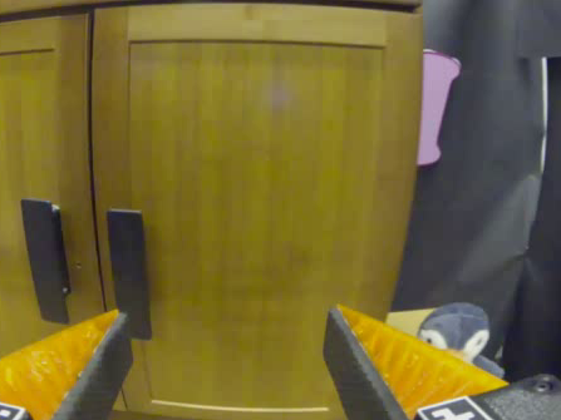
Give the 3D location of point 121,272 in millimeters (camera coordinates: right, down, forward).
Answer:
(-140, 67, 337)

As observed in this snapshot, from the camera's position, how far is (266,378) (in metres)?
0.422

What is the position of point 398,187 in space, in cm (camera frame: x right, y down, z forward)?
(10.2, -2.0, 33.6)

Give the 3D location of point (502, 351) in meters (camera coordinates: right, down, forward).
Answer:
(0.677, 0.501, 1.008)

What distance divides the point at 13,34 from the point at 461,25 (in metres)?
0.957

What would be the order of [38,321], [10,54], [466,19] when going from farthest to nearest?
[466,19], [38,321], [10,54]

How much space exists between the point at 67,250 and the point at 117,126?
0.148 metres

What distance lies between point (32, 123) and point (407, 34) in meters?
0.341

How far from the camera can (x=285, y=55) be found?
0.962 feet

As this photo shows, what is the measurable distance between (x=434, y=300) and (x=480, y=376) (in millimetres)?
1046

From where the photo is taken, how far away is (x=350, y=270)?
36.6 cm

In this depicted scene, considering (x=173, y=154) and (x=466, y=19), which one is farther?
(x=466, y=19)

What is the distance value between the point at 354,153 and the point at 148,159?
0.172 m

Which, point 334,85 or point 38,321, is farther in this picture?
point 38,321

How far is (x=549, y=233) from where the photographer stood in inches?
33.76

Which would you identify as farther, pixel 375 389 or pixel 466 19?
pixel 466 19

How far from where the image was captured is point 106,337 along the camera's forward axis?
0.424 ft

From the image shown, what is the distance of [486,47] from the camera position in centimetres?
84.7

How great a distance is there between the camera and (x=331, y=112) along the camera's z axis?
1.023 feet

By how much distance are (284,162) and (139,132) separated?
12.3cm

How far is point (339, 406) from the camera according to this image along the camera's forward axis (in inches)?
17.65

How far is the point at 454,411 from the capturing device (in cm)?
8.1

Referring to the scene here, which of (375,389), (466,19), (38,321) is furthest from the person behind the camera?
(466,19)
